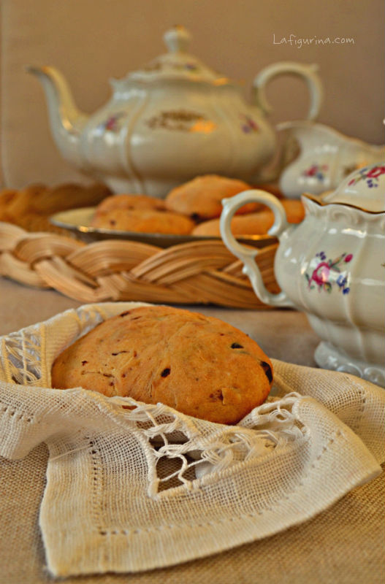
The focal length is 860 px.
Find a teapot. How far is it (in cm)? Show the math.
Pixel: (169, 123)
Opposite edges: (53, 133), (318, 107)
Size in pixels = sqrt((318 - 53)**2 + (133 - 107)**2) = 266 px
Real size ~ 21.5 cm
Depth = focal length * real size / size in pixels = 860 * 21.5 / 266 = 69.5 cm
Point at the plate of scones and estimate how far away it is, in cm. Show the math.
Pixel: (177, 216)
Opposite edges: (52, 220), (302, 209)
Size in pixels = sqrt((302 - 52)**2 + (220 - 209)**2) = 250 px
Real size ~ 17.0 cm
Depth = focal length * real size / size in pixels = 860 * 17.0 / 250 = 58.5 cm
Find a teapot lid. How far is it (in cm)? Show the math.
Pixel: (177, 63)
Opposite edges: (128, 73), (229, 79)
Size in pixels = sqrt((229 - 128)**2 + (79 - 73)**2) = 101 px
Real size ~ 8.2 cm
Depth = focal length * real size / size in pixels = 860 * 8.2 / 101 = 69.8 cm
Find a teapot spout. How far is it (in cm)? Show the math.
Pixel: (62, 114)
Opposite edges: (45, 66), (82, 169)
Size in pixels = sqrt((82 - 45)**2 + (169 - 66)**2) = 109 px
Real size ~ 9.4 cm
Depth = focal length * real size / size in pixels = 860 * 9.4 / 109 = 74.2 cm
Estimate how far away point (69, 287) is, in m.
0.566
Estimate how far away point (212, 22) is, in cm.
91.8
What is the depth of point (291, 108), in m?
0.944
